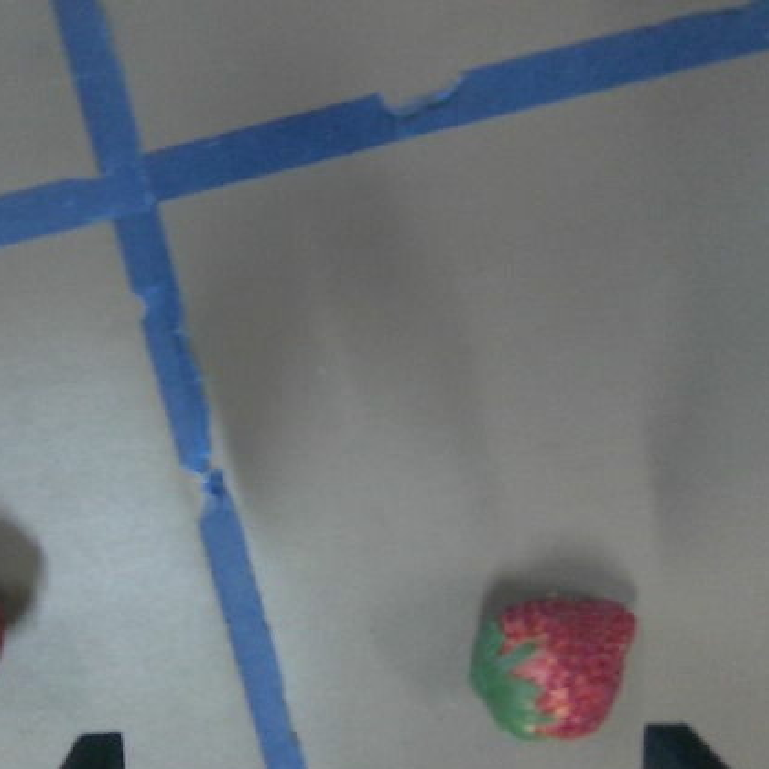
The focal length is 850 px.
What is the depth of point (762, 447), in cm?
19.1
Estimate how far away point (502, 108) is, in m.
0.170
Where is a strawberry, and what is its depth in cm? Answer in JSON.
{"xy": [550, 660], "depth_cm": 17.8}
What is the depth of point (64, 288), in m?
0.179
